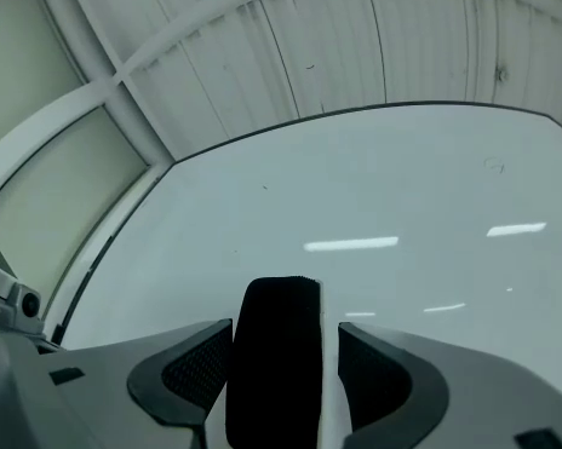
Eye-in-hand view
Point [248, 177] and point [440, 228]: which one is nearer to the camera? -> point [440, 228]
Point [202, 223] vs point [376, 231]: is the first one nearer the camera? (yes/no) -> no
How far apart are point [357, 304] and point [248, 177] in real space, point to point? Roughly is fine. -> ~0.27 m
